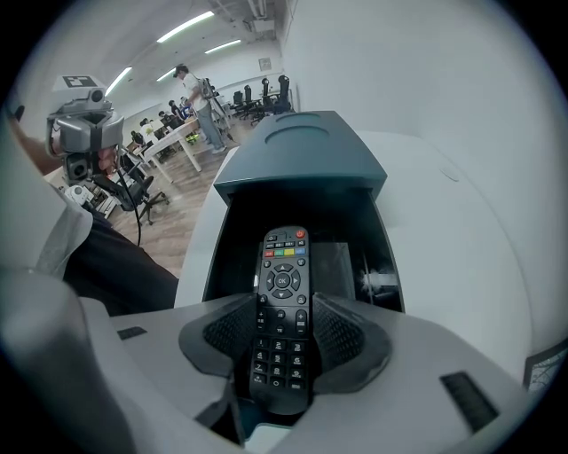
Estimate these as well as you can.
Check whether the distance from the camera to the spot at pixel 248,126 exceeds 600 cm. no
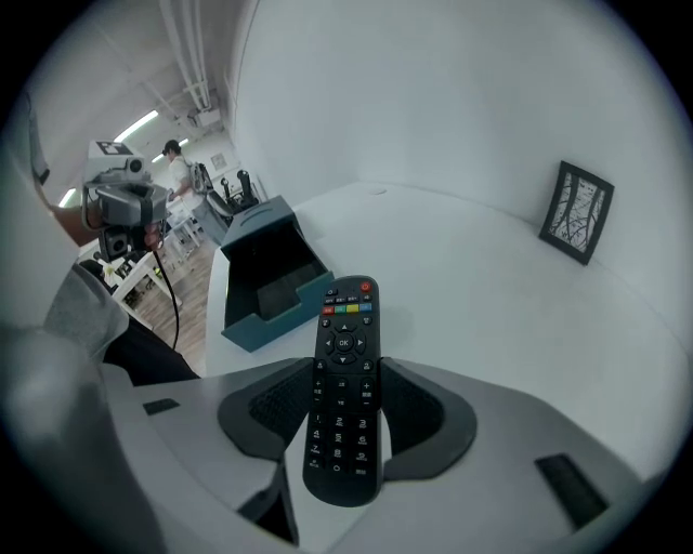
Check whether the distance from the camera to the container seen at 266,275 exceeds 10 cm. yes
